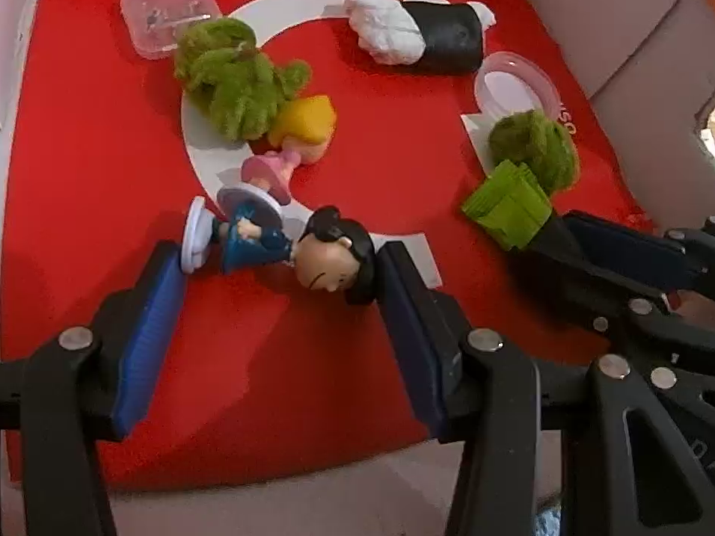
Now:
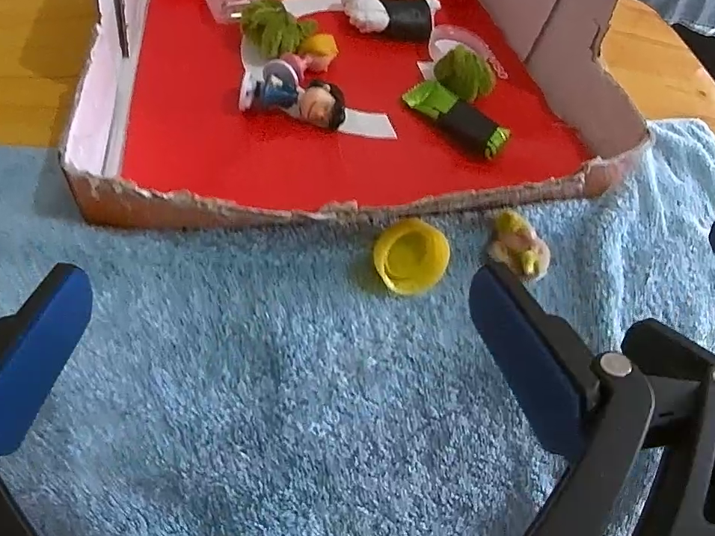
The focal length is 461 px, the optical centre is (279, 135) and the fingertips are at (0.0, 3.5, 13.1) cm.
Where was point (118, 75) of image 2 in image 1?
out of view
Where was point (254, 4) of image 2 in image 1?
[199, 37]
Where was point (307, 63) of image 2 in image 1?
[292, 167]
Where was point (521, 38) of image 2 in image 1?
[588, 65]
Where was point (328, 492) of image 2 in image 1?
out of view
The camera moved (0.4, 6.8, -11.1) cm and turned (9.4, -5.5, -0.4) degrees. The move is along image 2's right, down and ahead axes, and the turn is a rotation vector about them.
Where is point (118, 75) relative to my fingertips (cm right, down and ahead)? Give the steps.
Same point in image 1: out of view, so can't triangulate
Estimated depth: about 23.6 cm
Right of the camera: about -8.7 cm
Down from the camera: about -3.3 cm
Offset = (right, down, depth) - fingertips = (-8.7, -3.3, 23.6) - (0.0, 3.5, 13.1) = (-8.7, -6.8, 10.5) cm
Between the fingers? no
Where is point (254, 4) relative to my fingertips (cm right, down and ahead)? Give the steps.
Same point in image 1: (199, 37)
Lens distortion: small
With the camera's turn undone = (199, 37) rotated by (-9.4, 5.5, 0.4) degrees = (246, 114)
Disparity in y = 114 - 4 = 110 px
Pixels from centre = 114 - 135 = -21 px
Depth = (focal length * move down - pixels from centre * move ahead) / disparity = (461 * 6.8 - (-21) * (-11.1)) / 110 = (3134.8 - 233.1) / 110 = 2901.7 / 110 = 26.4 cm
Right of the camera: about -1.5 cm
Down from the camera: about -7.7 cm
Offset = (right, down, depth) - fingertips = (-1.5, -7.7, 26.4) - (0.0, 3.5, 13.1) = (-1.5, -11.2, 13.3) cm
Between the fingers? no
